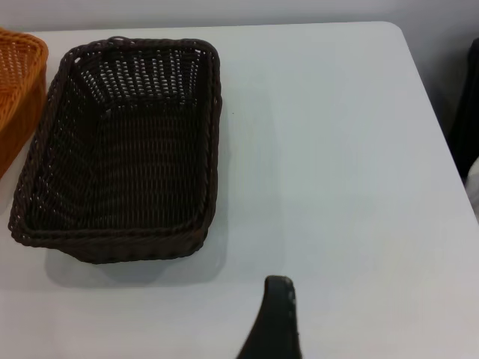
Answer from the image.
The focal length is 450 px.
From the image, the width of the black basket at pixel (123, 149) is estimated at 20.0 centimetres.
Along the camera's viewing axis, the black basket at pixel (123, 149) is 58.2 centimetres out.
